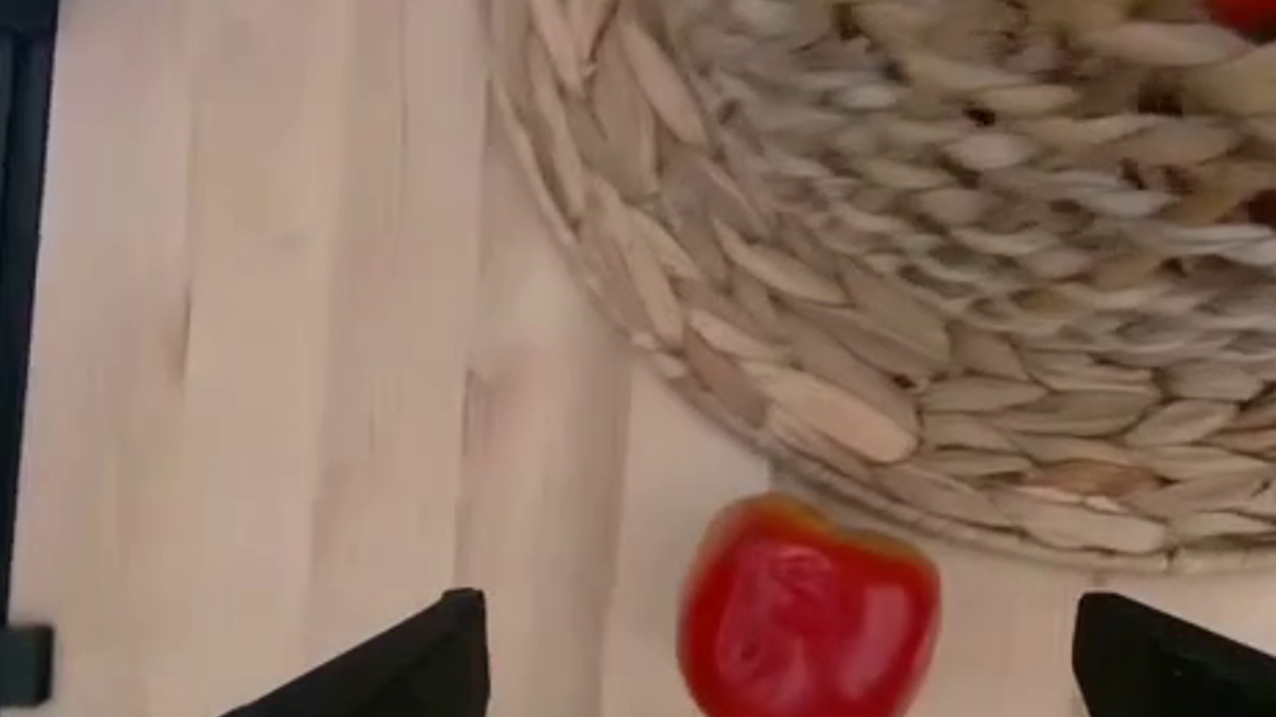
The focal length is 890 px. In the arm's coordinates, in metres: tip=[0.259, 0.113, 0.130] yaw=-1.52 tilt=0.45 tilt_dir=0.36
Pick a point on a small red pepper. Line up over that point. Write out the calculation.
Small red pepper: pixel (806, 630)
Spot straight below the gripper: (822, 580)
Offset right in the image ~ -0.004 m
Offset up in the image ~ -0.012 m
Image right, in the arm's axes = (cos(yaw), sin(yaw)) = (cos(-1.52), sin(-1.52)) = (0.051, -0.999)
Image up, in the arm's axes = (-sin(yaw), cos(yaw)) = (0.999, 0.051)
Move = offset right * image right + offset up * image up = -0.004 * (0.051, -0.999) + (-0.012) * (0.999, 0.051) = (-0.012, 0.003) m
Target = tip + move = (0.259, 0.113) + (-0.012, 0.003) = (0.247, 0.116) m
Distance to move = sqrt((-0.012)**2 + 0.003**2) = 0.012 m
Already lined up (within 0.02 m)? 0.012 < 0.02, so yes
